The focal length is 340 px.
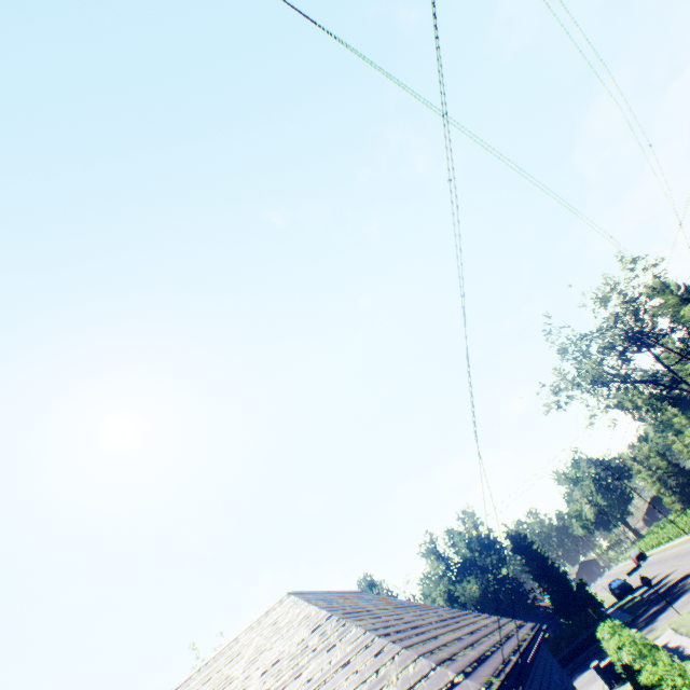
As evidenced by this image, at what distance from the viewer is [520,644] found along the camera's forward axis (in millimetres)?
7520

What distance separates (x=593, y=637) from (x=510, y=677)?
3454 centimetres

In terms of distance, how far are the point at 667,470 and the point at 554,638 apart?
63905mm

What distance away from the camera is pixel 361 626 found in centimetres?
701

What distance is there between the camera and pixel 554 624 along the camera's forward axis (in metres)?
36.7

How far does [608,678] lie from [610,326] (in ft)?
109

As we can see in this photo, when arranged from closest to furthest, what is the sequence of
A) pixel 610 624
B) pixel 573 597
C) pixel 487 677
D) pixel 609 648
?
pixel 487 677
pixel 609 648
pixel 610 624
pixel 573 597

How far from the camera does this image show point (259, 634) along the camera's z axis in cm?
997

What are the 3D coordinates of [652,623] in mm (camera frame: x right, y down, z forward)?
(18778, 17002, 21047)

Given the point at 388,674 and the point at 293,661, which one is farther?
the point at 293,661

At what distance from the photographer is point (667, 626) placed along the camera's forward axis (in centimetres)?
1794

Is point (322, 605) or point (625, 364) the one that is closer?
point (322, 605)

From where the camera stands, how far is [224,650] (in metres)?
10.8

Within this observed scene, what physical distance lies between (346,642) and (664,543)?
74.6m

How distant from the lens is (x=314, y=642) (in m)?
7.65

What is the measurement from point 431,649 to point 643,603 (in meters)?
35.0

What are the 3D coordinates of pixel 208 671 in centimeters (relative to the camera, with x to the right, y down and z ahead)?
(-410, 981, 1038)

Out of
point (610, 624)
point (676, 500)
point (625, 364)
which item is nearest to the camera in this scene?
point (610, 624)

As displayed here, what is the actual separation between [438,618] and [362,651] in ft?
15.8

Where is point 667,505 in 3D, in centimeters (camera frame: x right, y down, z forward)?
(6516, 3231, 6962)

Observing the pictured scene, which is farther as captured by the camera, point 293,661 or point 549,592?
point 549,592

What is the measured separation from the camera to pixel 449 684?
459 centimetres

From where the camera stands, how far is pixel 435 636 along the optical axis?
7047 mm
